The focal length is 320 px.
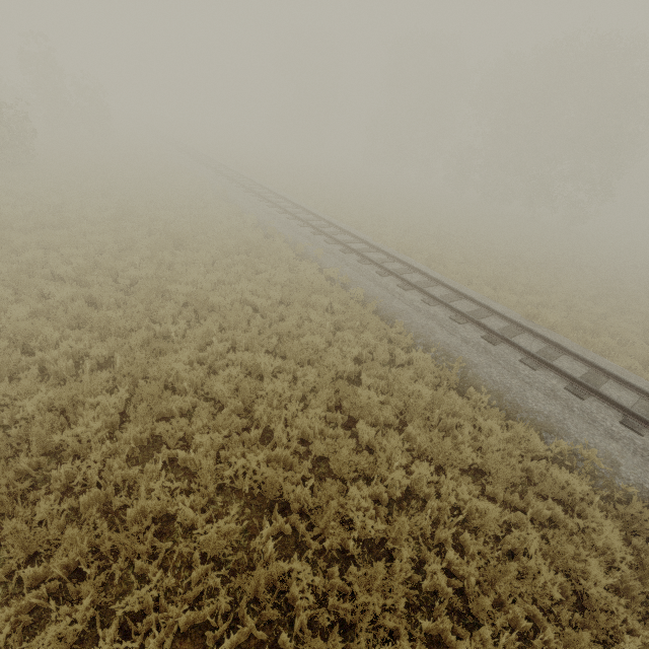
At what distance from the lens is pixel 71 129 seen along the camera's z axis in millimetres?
29906

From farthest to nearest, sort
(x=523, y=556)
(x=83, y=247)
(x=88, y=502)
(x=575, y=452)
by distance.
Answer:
(x=83, y=247) → (x=575, y=452) → (x=523, y=556) → (x=88, y=502)

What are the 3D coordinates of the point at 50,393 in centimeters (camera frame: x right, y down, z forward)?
(-469, 119, 554)

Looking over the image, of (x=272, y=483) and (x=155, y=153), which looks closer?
(x=272, y=483)

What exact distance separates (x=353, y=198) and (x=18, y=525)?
29300mm

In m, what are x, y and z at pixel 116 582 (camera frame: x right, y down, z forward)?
(-2.59, 3.20, 4.03)

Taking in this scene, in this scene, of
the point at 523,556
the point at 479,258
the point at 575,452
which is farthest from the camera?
the point at 479,258

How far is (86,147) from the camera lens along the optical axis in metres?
26.8

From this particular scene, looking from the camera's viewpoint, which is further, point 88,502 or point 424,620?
point 88,502

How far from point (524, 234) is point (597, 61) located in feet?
49.7

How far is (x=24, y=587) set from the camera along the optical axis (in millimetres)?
3688

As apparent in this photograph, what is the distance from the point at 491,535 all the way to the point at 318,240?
13.0 meters

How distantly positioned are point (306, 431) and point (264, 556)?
7.15 ft

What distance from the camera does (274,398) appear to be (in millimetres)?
6625

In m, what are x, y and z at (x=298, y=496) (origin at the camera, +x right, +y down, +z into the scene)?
(-0.42, 2.77, 5.23)

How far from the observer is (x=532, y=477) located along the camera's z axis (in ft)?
21.4

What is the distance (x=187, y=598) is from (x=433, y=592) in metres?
3.31

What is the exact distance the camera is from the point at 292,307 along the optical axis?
984 centimetres

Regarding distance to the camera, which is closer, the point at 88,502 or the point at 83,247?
the point at 88,502

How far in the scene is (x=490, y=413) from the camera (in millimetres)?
7301
